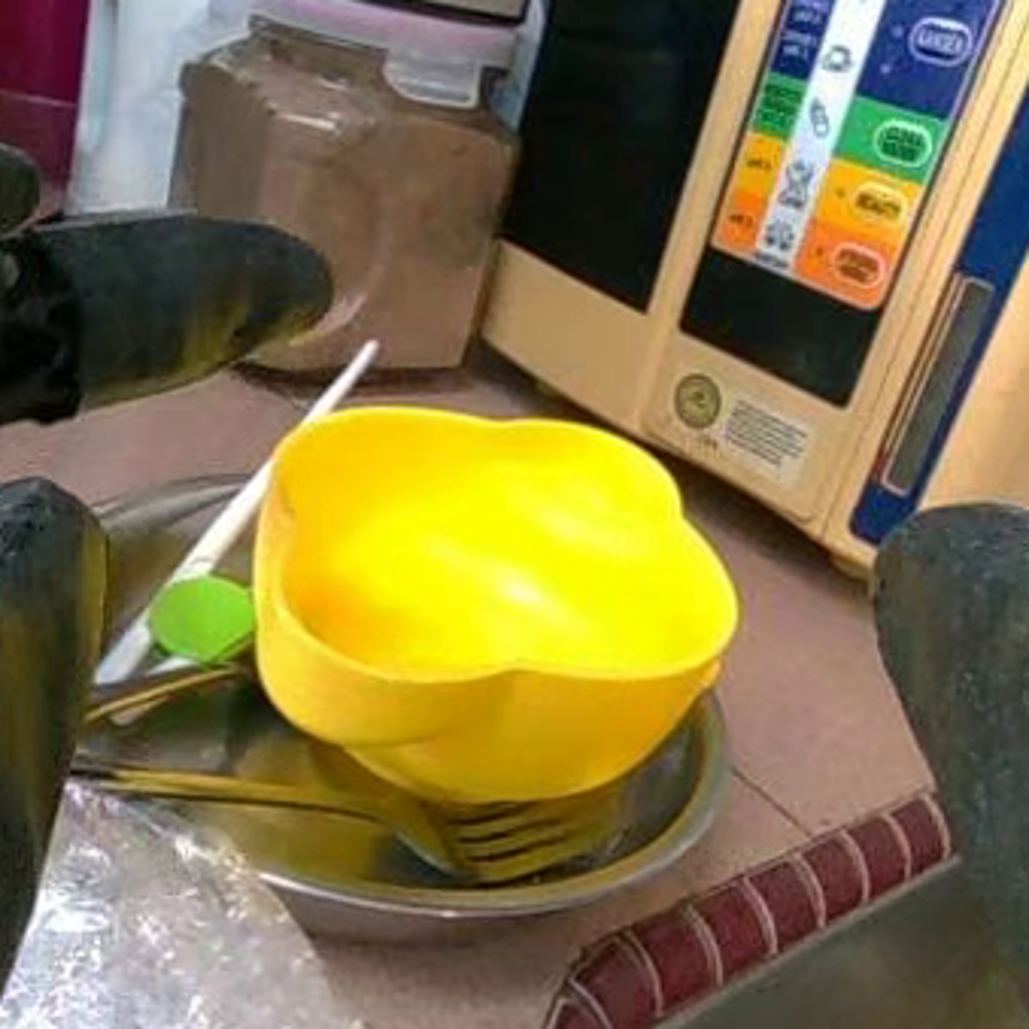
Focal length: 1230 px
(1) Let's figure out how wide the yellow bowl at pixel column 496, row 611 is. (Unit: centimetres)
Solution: approximately 9.8 cm
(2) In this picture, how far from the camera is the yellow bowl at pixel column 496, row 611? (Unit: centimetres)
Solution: approximately 30.2 cm
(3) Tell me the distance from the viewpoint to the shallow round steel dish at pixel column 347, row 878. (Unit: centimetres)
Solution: approximately 22.3 cm
